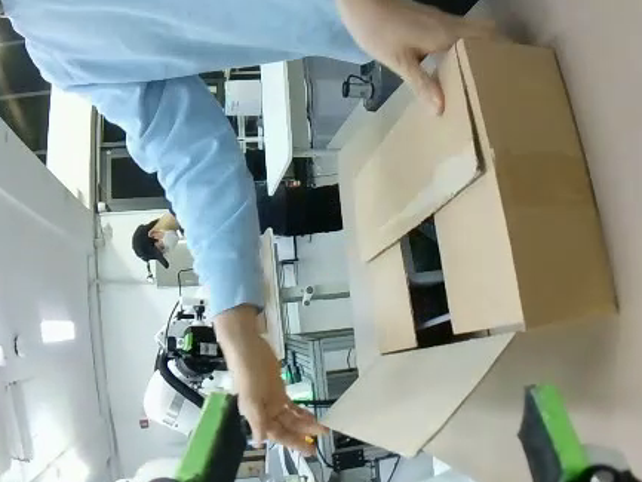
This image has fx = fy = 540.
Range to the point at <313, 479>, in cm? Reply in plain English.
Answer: The point at <313, 479> is at a depth of 229cm.
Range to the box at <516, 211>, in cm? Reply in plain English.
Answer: The box at <516, 211> is at a depth of 40cm.
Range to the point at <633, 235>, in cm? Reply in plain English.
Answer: The point at <633, 235> is at a depth of 37cm.
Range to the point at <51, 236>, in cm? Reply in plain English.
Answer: The point at <51, 236> is at a depth of 367cm.
